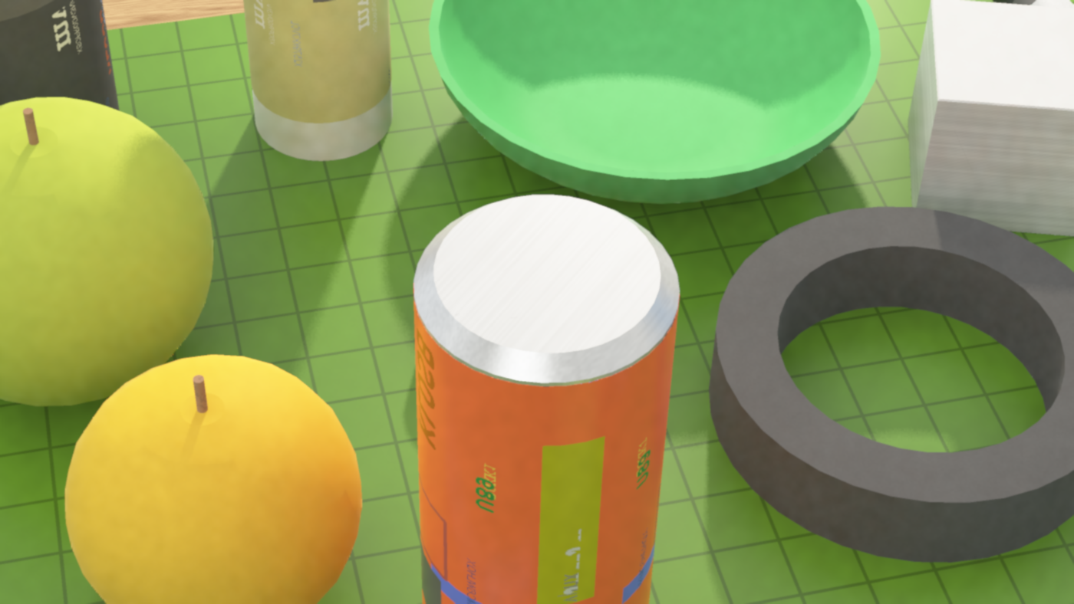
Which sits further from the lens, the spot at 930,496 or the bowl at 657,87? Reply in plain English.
From the camera's viewpoint, the farther of the bowl at 657,87 and the spot at 930,496 is the bowl at 657,87.
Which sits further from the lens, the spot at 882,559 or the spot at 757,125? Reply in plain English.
From the camera's viewpoint, the farther of the spot at 757,125 and the spot at 882,559 is the spot at 757,125.
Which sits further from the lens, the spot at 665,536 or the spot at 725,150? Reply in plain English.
From the camera's viewpoint, the farther of the spot at 725,150 and the spot at 665,536 is the spot at 725,150.
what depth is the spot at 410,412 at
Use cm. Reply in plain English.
The estimated depth of the spot at 410,412 from the camera is 56.5 cm.
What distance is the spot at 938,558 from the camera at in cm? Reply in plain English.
Relative to the camera, the spot at 938,558 sits at a depth of 53.1 cm.
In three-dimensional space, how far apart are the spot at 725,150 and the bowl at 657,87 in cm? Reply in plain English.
distance from the spot at 725,150 to the bowl at 657,87 is roughly 3.6 cm
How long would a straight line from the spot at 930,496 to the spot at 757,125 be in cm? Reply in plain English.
The real-world distance between the spot at 930,496 and the spot at 757,125 is approximately 16.9 cm.
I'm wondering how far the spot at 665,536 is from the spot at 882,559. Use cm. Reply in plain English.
Straight-line distance, the spot at 882,559 to the spot at 665,536: 5.6 cm.
